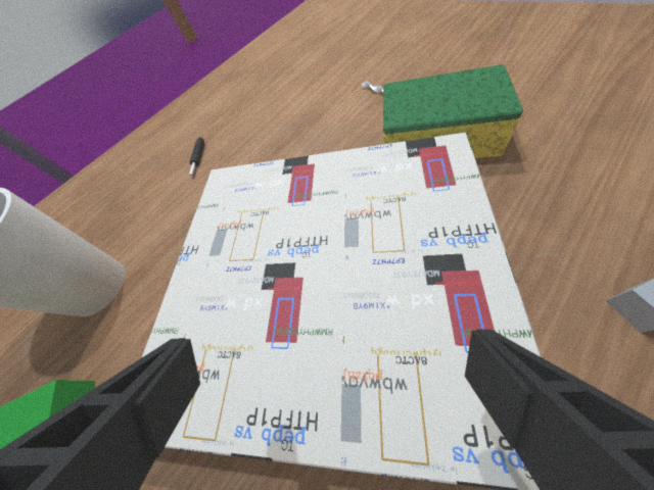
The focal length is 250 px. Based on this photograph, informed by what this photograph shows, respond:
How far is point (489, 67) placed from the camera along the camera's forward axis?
0.198m

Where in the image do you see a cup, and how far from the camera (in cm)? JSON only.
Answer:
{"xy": [51, 264], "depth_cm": 17.3}

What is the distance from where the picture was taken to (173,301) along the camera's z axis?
165 millimetres

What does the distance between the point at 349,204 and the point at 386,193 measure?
0.026 metres

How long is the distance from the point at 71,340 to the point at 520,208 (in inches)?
14.25

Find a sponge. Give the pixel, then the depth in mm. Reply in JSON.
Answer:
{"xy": [454, 108], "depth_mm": 184}

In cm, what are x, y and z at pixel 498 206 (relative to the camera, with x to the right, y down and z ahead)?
(12.3, -2.8, 18.2)

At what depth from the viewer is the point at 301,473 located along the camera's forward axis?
5.24 inches

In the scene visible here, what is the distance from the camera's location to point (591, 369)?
0.128 meters

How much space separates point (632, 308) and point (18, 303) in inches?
14.36

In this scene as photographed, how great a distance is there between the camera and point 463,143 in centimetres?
17.6

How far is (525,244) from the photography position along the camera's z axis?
165 mm

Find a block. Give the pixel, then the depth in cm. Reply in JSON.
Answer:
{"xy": [637, 305], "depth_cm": 12.6}

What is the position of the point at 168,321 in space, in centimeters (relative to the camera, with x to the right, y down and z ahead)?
(-10.0, 4.8, 15.9)

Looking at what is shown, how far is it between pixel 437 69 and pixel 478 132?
0.467 feet

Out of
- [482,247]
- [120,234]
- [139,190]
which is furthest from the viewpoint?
[139,190]

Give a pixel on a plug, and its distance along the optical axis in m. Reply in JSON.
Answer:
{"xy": [196, 154], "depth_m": 0.285}

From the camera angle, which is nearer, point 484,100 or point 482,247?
point 482,247

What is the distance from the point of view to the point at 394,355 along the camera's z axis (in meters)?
0.122

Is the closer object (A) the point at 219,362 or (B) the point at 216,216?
(A) the point at 219,362

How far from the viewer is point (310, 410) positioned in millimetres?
118

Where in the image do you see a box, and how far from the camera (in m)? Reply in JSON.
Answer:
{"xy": [346, 313], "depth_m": 0.137}
